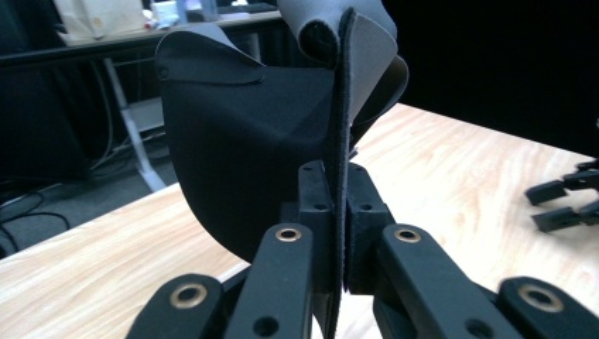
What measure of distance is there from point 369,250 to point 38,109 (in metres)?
1.588

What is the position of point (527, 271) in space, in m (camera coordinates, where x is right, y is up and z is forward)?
(0.237, -0.106, 0.316)

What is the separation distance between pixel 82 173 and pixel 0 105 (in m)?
0.387

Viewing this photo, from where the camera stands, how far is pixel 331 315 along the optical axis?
3.34 inches

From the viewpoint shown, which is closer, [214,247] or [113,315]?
[113,315]

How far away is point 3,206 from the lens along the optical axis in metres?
1.442

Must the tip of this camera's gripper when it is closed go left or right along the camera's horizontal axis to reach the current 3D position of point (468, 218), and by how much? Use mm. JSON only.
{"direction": "right", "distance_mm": 202}

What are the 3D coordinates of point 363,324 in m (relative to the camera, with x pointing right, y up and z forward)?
(0.058, -0.139, 0.276)

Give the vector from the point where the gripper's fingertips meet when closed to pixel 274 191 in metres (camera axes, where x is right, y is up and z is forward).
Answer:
(-0.022, -0.003, 0.041)

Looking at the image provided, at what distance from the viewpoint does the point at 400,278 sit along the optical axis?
0.204ft

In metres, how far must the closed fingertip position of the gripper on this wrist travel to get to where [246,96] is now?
0.067

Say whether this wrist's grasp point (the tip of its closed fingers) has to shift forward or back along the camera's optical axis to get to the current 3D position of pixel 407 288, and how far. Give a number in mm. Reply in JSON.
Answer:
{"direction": "back", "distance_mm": 54}

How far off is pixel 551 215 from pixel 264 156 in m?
0.364

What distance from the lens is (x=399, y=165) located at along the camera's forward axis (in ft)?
1.599

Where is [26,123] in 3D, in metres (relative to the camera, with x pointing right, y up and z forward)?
(-1.143, 0.193, 1.271)

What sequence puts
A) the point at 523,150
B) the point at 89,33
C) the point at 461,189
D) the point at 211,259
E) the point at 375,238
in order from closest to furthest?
the point at 375,238
the point at 211,259
the point at 461,189
the point at 523,150
the point at 89,33

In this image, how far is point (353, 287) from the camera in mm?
83

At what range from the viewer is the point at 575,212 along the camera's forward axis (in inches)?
12.92

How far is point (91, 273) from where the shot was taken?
334 mm

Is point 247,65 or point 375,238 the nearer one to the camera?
point 375,238

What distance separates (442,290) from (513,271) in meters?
0.338

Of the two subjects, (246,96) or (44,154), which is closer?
(246,96)

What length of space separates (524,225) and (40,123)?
5.372 ft

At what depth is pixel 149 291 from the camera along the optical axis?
313 millimetres

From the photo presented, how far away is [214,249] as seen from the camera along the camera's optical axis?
1.173 ft

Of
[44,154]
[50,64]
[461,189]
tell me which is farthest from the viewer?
[44,154]

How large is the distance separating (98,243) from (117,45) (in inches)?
31.00
